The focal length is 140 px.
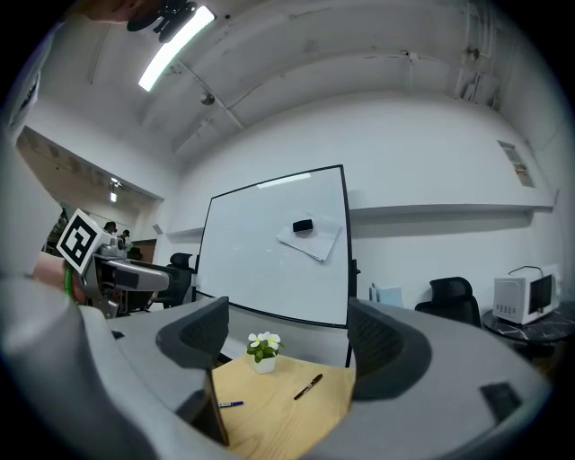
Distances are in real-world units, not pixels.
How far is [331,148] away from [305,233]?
792 mm

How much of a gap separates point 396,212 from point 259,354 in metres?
1.037

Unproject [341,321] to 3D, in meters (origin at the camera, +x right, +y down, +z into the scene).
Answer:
(0.253, 0.406, 0.538)

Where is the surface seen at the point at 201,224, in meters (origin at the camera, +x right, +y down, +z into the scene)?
(-1.001, -0.109, 1.437)

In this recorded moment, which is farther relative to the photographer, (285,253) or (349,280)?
(285,253)

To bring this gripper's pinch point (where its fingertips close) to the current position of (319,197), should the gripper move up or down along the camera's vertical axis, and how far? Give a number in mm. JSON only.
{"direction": "up", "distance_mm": 258}

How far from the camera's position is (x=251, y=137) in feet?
5.045

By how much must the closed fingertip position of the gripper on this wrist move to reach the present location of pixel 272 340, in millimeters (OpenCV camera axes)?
(-39, 287, 259)

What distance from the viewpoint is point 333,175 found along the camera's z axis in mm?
739

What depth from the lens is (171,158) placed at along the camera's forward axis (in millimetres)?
2027

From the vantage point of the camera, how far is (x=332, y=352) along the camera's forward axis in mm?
716

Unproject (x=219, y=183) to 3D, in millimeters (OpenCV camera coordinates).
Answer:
(-824, -608, 1506)

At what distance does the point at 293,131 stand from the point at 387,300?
1589 mm

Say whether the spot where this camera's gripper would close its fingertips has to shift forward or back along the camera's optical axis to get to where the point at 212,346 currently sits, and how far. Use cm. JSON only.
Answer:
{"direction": "back", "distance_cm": 4.6}

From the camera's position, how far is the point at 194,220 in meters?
1.543

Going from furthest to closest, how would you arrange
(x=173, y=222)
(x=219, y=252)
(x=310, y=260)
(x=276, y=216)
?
(x=173, y=222) > (x=219, y=252) > (x=276, y=216) > (x=310, y=260)

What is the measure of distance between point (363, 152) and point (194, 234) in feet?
6.935

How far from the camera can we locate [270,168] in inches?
46.92

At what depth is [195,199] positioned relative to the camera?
1705 millimetres

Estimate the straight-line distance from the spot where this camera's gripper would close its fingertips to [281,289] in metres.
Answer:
0.636

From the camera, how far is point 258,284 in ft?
2.485

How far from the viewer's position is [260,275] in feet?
2.516

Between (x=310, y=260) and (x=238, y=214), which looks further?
(x=238, y=214)

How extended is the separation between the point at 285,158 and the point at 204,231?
988 mm

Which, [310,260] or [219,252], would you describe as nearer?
[310,260]

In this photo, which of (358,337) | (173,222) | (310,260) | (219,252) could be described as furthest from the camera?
(173,222)

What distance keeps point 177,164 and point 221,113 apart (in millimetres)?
1563
